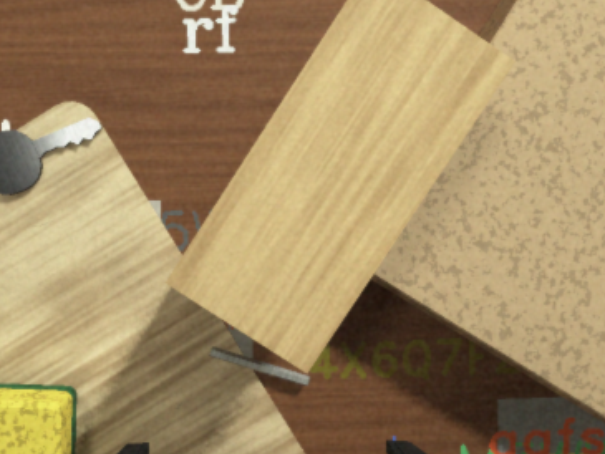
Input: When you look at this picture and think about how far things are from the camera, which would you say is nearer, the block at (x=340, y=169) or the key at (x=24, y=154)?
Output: block
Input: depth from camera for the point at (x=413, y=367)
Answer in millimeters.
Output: 230
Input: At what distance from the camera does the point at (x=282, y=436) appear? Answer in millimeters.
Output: 218
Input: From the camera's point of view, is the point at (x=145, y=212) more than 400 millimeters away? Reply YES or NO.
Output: NO
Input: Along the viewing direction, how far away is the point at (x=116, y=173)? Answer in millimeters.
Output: 208
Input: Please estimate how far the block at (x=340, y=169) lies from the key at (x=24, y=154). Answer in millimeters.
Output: 138
